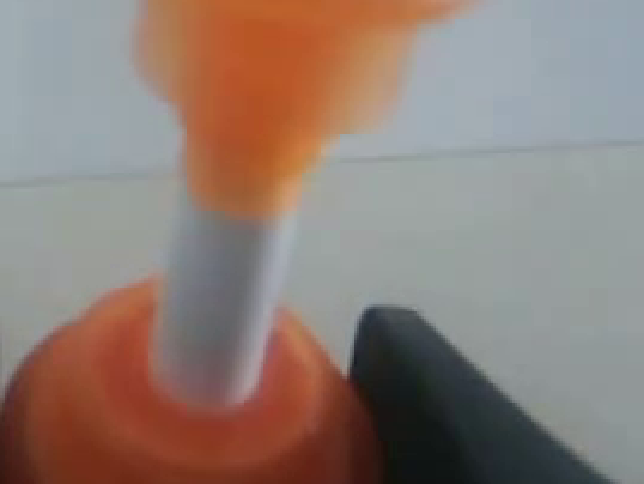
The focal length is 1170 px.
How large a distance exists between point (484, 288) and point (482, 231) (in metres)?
0.041

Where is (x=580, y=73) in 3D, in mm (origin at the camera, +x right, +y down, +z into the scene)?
(127, -84, 599)

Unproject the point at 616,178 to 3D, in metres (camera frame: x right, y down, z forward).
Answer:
(0.148, -0.033, 0.621)

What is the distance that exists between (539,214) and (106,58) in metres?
0.225

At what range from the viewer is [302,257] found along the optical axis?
1.708 ft

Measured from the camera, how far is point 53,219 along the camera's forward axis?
0.504 m

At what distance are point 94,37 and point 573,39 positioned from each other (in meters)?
0.239

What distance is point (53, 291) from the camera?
1.544ft

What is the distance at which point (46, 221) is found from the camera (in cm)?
50.3

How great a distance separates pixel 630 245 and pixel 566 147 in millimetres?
77

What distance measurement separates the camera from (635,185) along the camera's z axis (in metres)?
0.619

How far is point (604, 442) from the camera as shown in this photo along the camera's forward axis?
0.473m

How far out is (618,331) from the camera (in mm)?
527

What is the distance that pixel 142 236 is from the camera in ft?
1.667

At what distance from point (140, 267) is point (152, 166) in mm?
62

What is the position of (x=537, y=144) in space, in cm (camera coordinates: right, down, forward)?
(11.0, -5.1, 62.5)

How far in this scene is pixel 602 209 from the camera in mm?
596

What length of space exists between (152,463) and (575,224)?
493 mm
